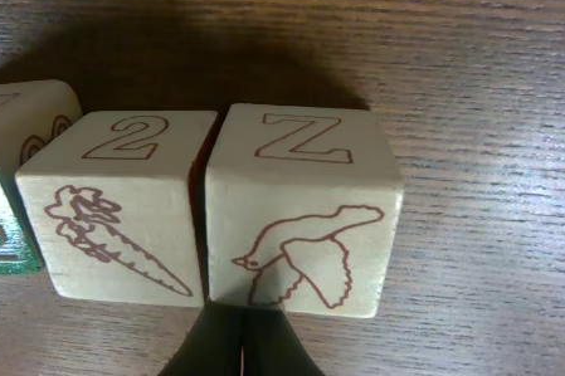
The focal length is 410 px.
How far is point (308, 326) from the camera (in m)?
0.118
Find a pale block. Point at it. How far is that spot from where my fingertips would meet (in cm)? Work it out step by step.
Where the fingertips would meet: at (239, 298), depth ≈ 9.5 cm
Pale block: at (303, 180), depth ≈ 6.3 cm
Ahead = object depth − fingertip depth = 6.3 − 9.5 = -3.2 cm
Right of the fingertips ≈ 1.0 cm
Down from the fingertips ≈ -3.0 cm
Straight-line distance = √(ahead² + right² + down²) = √((-3.2)² + 1.0² + (-3.0)²) = 4.5 cm
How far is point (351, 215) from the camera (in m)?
0.064
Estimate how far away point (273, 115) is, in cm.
8.4
